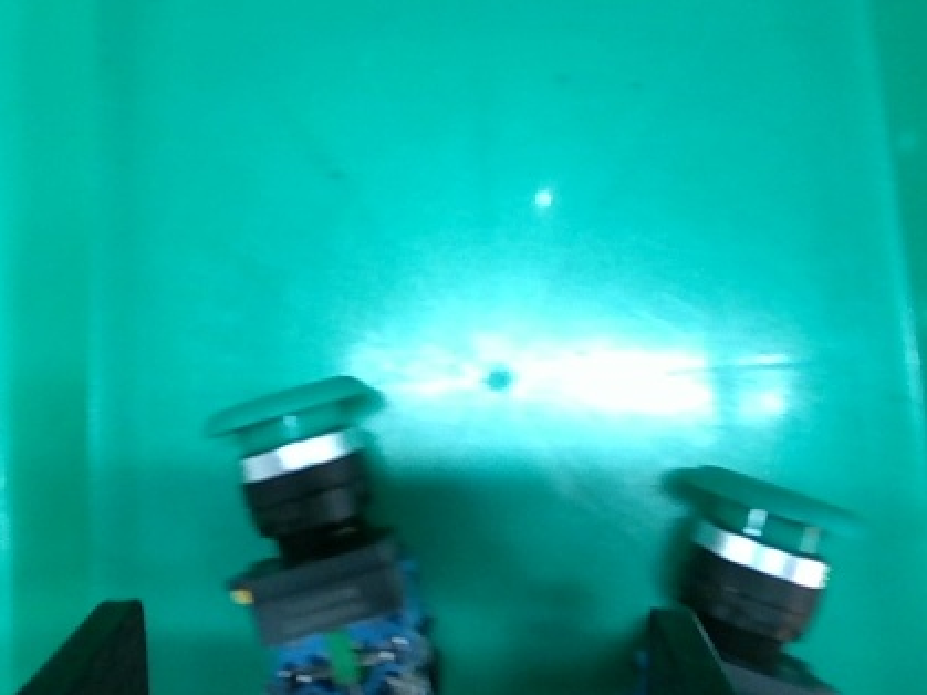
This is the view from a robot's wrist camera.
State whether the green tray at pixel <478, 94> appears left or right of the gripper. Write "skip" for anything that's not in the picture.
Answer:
right
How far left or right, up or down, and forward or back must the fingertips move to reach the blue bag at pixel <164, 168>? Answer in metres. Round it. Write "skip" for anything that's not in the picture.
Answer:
skip
